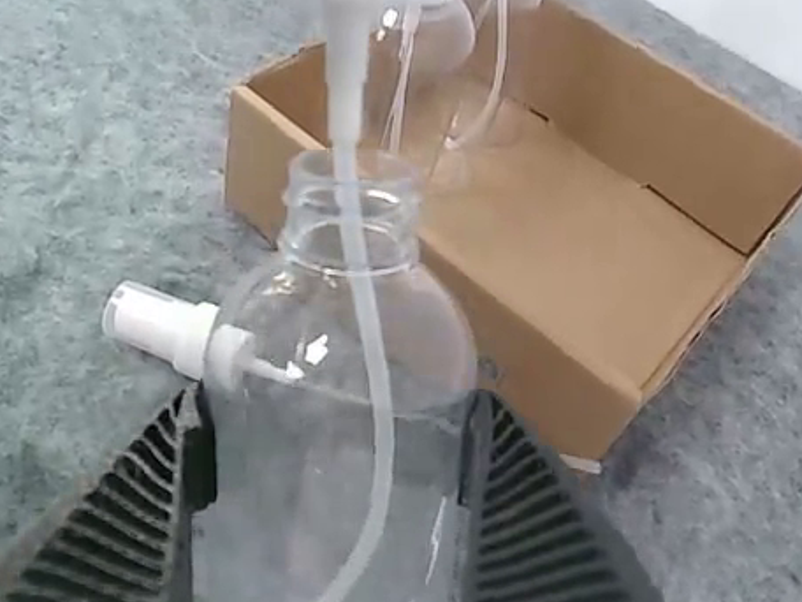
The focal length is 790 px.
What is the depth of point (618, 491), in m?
0.25
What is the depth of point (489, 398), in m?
0.13
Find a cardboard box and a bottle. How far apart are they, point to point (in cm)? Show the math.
Cardboard box: at (598, 238), depth ≈ 31.9 cm
Bottle: at (303, 451), depth ≈ 12.5 cm
Gap in the image plane ≈ 10.8 cm
Depth gap = 31.9 - 12.5 = 19.4 cm
Straight-line distance = sqrt(gap in the image plane^2 + depth gap^2) = sqrt(10.8^2 + 19.4^2) = 22.2 cm
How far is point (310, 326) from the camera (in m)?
0.12
